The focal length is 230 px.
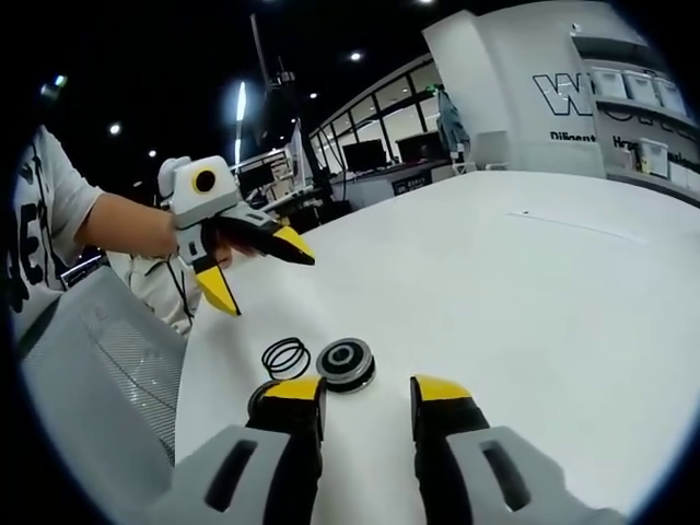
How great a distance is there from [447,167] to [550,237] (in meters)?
2.31

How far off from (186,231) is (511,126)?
260.9 centimetres

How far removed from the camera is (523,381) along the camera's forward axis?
10.8 centimetres

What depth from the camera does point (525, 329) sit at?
0.470 feet

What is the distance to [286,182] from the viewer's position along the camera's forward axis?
3.74m

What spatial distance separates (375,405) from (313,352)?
84mm

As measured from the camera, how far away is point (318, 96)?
346.6cm

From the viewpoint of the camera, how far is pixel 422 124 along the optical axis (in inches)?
122.47

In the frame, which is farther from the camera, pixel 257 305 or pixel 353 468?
pixel 257 305

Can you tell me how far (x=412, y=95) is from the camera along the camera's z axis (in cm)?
294.4

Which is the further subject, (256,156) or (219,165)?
(256,156)

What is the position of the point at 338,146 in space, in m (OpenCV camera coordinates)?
(-0.458, -2.658, 4.481)

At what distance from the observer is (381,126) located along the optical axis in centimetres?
375.9

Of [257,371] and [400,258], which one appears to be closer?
[257,371]

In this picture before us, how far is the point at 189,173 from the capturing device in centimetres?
17.1

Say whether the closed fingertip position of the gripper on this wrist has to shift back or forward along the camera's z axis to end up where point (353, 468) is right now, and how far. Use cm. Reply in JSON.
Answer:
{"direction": "back", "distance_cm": 3.1}

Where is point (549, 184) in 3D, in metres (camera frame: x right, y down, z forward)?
(0.578, -0.261, 0.497)

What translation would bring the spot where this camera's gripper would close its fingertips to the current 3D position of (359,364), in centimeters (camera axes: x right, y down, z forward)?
(-0.4, 0.3, 2.5)

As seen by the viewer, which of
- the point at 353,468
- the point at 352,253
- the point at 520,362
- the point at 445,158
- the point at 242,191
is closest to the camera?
the point at 353,468

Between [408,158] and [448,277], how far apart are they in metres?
3.17

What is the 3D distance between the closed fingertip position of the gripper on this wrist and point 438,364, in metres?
0.06

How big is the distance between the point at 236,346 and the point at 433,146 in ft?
9.09

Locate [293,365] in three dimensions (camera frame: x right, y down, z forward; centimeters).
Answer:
(-5.8, 8.5, 18.7)

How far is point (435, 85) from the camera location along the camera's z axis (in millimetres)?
2532

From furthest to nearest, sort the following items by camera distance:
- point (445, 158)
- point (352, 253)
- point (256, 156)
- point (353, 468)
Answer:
point (256, 156)
point (445, 158)
point (352, 253)
point (353, 468)

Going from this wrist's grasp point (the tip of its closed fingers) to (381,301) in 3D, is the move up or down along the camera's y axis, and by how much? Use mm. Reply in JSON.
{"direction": "up", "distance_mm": 29}

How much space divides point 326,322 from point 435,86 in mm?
3821
